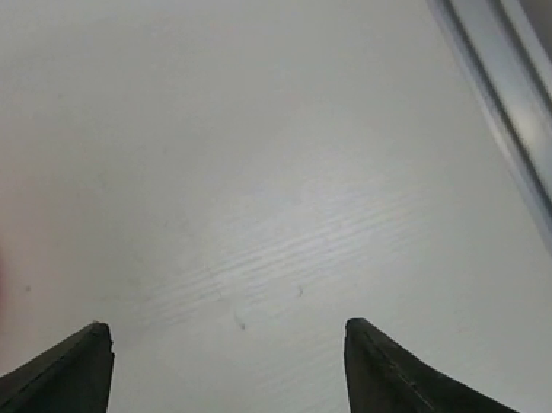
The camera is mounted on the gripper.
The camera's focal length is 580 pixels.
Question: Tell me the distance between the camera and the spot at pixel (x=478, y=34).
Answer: 14.8 inches.

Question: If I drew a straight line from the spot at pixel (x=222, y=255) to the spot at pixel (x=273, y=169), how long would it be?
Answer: 2.3 inches.

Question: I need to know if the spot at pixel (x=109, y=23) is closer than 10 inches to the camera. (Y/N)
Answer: N.

